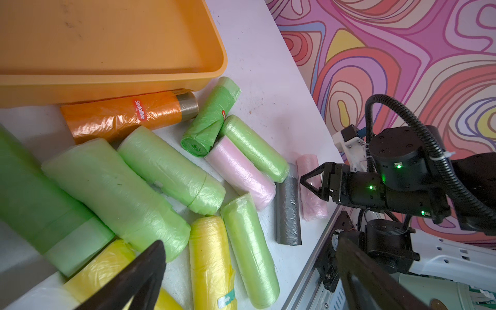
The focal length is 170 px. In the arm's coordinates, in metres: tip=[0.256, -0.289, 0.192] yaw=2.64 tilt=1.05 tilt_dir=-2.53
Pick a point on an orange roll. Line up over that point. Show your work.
Orange roll: at (123, 115)
Spot straight below the gripper: (176, 243)
Gap right in the picture ≈ -0.080 m
Gap up in the picture ≈ 0.126 m
Picture right, in the arm's axes = (cos(yaw), sin(yaw)) = (cos(2.64), sin(2.64)) = (-0.877, 0.481)
Picture up, in the arm's axes = (-sin(yaw), cos(yaw)) = (-0.481, -0.877)
Move = gap right × picture right + gap up × picture up = -0.080 × (-0.877, 0.481) + 0.126 × (-0.481, -0.877) = (0.010, -0.149) m
Target = tip + move = (0.256, -0.289) + (0.010, -0.149) = (0.266, -0.438) m
Distance to move = √(0.010² + (-0.149)²) = 0.149 m
Lined up already (within 0.02 m)? 0.149 ≥ 0.02, so no
